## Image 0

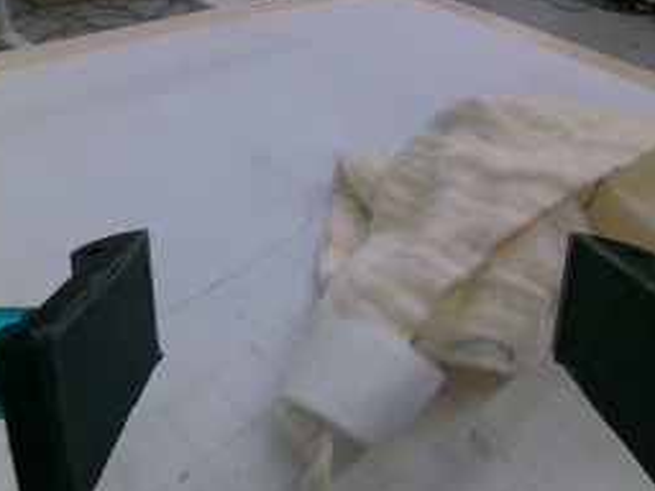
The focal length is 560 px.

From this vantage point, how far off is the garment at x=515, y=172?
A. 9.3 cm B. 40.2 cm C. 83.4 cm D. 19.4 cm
D.
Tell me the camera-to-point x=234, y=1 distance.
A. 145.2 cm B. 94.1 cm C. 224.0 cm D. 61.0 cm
C.
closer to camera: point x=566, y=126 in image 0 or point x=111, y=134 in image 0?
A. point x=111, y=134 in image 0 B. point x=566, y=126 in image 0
B.
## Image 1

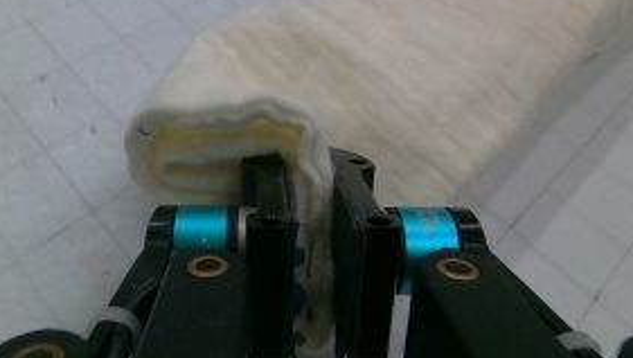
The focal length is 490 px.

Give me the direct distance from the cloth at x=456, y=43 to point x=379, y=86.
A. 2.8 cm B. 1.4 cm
A.
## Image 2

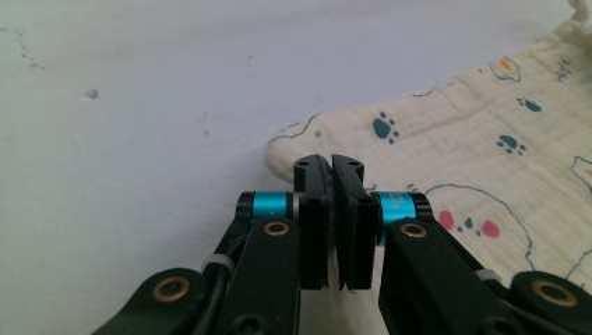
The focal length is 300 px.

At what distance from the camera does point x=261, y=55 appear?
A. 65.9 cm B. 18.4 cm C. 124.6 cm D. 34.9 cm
B.
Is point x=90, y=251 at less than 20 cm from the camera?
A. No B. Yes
B.
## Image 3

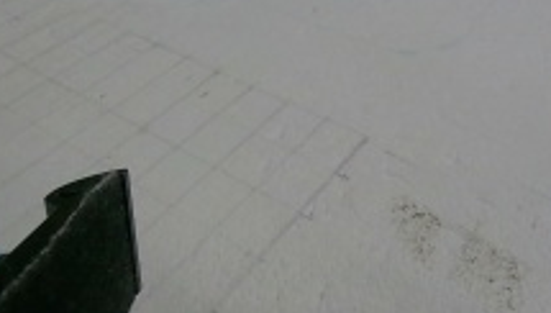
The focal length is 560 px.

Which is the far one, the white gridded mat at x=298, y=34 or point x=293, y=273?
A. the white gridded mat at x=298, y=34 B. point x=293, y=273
A.
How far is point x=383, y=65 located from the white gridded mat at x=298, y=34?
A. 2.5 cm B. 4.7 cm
B.
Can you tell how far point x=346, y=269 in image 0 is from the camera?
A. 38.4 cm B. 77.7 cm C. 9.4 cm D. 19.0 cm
D.
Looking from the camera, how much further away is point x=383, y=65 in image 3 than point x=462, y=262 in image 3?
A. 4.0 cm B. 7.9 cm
B.
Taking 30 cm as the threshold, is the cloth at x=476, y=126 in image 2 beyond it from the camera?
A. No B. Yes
A.
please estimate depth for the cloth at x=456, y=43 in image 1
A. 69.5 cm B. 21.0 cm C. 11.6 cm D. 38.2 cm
C.
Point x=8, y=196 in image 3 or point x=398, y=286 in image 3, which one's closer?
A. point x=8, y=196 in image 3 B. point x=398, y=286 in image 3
B.
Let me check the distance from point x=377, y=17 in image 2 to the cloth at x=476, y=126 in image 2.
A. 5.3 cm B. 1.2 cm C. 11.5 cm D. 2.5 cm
C.
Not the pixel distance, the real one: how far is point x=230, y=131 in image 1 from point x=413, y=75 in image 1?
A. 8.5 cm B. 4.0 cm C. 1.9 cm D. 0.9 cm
B.
